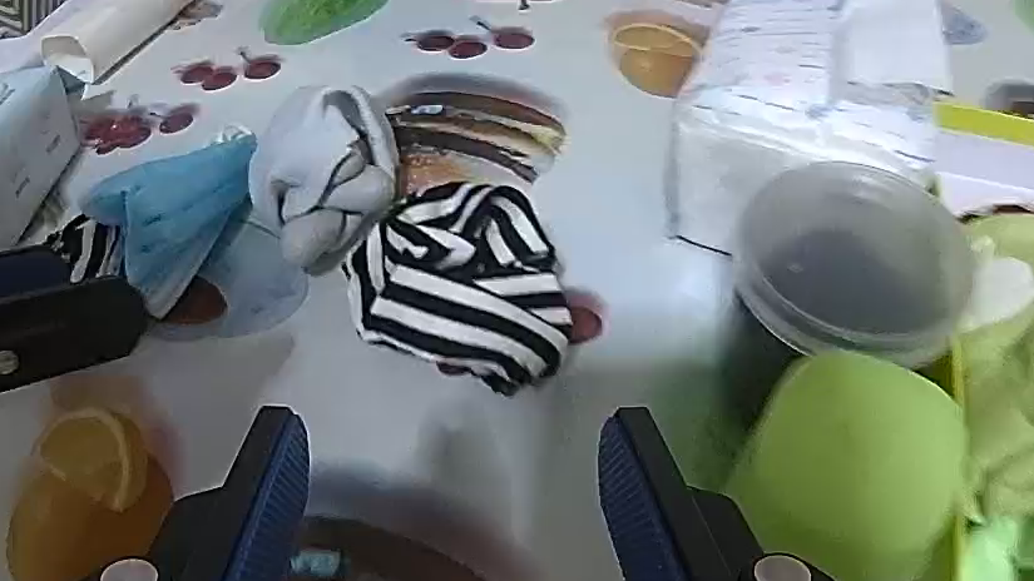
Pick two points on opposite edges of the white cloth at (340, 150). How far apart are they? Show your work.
Physical span ≈ 6.2 cm
Edges: (268, 228), (380, 108)
Span in the image = √((380 − 268)² + (228 − 108)²) = 164 px
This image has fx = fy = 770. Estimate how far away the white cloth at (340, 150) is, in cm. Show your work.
Distance = focal length × physical span / span in the image = 770 × 6.2 / 164 = 29.1 cm
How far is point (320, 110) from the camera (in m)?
0.279
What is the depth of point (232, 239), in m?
0.312
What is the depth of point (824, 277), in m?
0.179
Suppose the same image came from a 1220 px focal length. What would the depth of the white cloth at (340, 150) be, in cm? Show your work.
Distance = focal length × physical span / span in the image = 1220 × 6.2 / 164 = 46.1 cm
